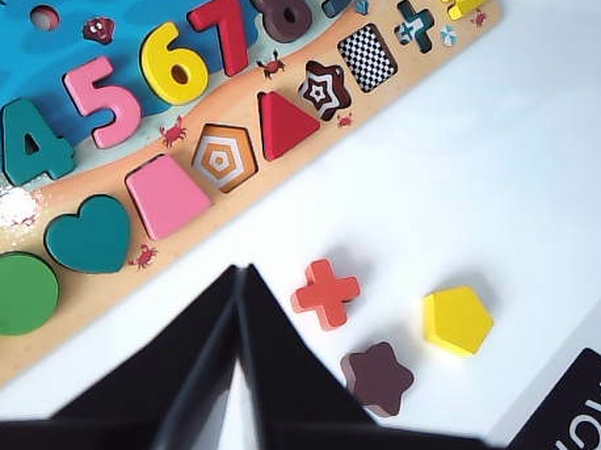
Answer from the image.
[request] What's the distance to the surface at (584, 293) from the camera position?
[reply] 34.8 cm
[request] What's the distance to the surface at (205, 72) from the camera position?
[reply] 29.1 cm
[request] What's the distance to the surface at (240, 26) from the camera position?
[reply] 30.3 cm
[request] What's the distance to the surface at (559, 424) from the camera position?
[reply] 34.2 cm
